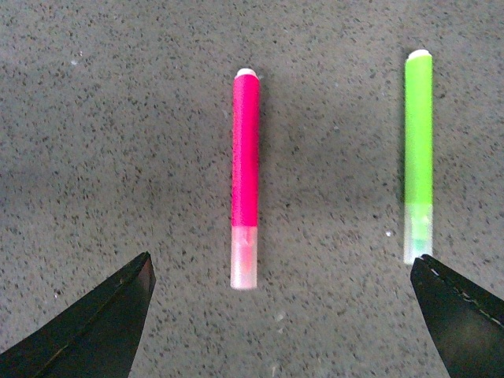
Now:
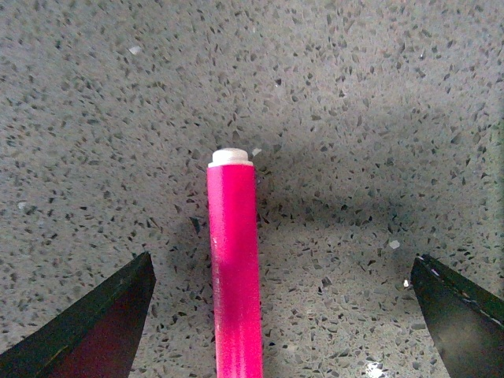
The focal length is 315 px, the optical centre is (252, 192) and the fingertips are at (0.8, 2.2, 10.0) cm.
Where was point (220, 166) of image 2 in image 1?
[241, 76]
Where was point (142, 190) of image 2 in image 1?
[196, 93]
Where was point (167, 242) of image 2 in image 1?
[209, 122]
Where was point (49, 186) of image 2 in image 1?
[146, 90]
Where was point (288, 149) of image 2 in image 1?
[278, 76]
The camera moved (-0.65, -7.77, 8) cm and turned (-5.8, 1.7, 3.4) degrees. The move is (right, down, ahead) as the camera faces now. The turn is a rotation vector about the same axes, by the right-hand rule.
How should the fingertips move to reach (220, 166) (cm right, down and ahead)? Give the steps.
Same point in image 1: (241, 76)
Lens distortion: small
Without the rotation = (241, 76) rotated by (5.8, -1.7, -3.4) degrees = (223, 39)
Parallax in y = 39 - 166 = -127 px
Pixels from centre = 39 - 192 = -153 px
Depth = (focal length * move down - pixels from centre * move ahead) / parallax = (315 * (-7.77) - (-153) * 8) / (-127) = (-2447.55 - (-1224)) / (-127) = -1223.55 / (-127) = 9.6 cm
Right of the camera = (x - centre x) * depth / focal length = (220 - 252) * 9.6 / 315 = -1.0 cm
Down from the camera = (y - centre y) * depth / focal length = (166 - 192) * 9.6 / 315 = -0.8 cm
From the fingertips = (right, down, depth) - fingertips = (-1.0, -0.8, 9.6) - (0.8, 2.2, 10.0) = (-1.8, -3.0, -0.4) cm
Between the fingers? no
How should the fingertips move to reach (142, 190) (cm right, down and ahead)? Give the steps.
Same point in image 1: (196, 93)
Lens distortion: small
Without the rotation = (196, 93) rotated by (5.8, -1.7, -3.4) degrees = (177, 60)
Parallax in y = 60 - 190 = -130 px
Pixels from centre = 60 - 192 = -132 px
Depth = (focal length * move down - pixels from centre * move ahead) / parallax = (315 * (-7.77) - (-132) * 8) / (-130) = (-2447.55 - (-1056)) / (-130) = -1391.55 / (-130) = 10.7 cm
Right of the camera = (x - centre x) * depth / focal length = (142 - 252) * 10.7 / 315 = -3.7 cm
Down from the camera = (y - centre y) * depth / focal length = (190 - 192) * 10.7 / 315 = -0.1 cm
From the fingertips = (right, down, depth) - fingertips = (-3.7, -0.1, 10.7) - (0.8, 2.2, 10.0) = (-4.5, -2.3, 0.7) cm
Between the fingers? no
